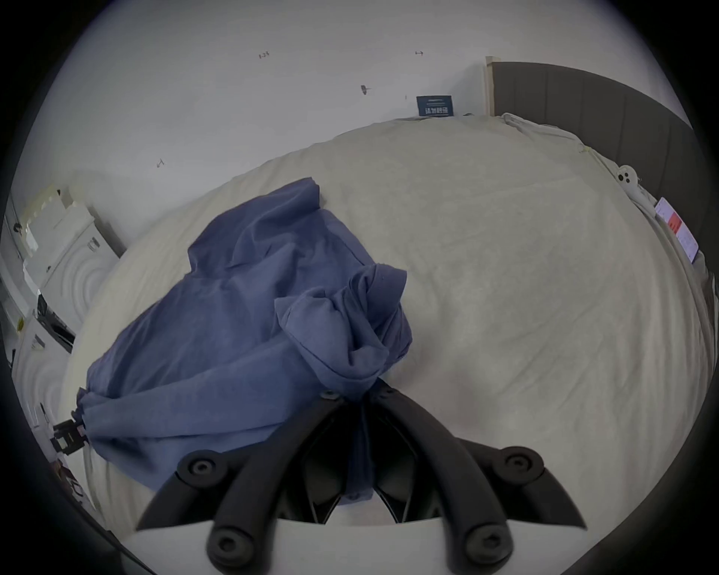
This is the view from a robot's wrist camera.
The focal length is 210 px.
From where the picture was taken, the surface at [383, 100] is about 65.5 cm away.
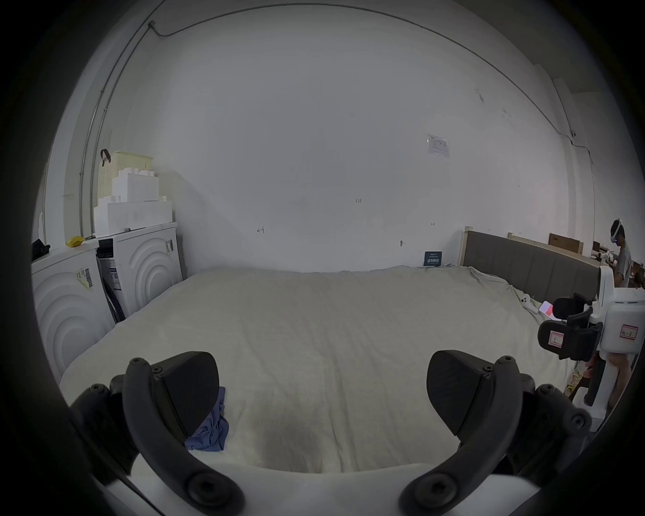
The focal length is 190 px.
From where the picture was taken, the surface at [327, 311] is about 71.4 cm away.
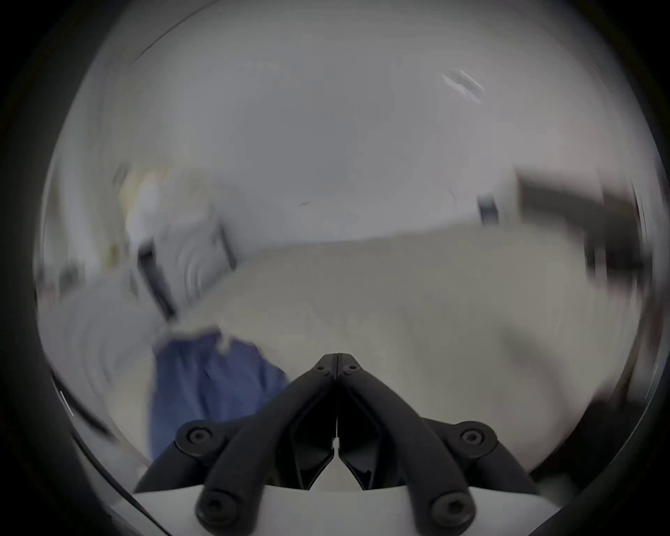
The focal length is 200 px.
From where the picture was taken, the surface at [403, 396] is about 30.1 cm away.
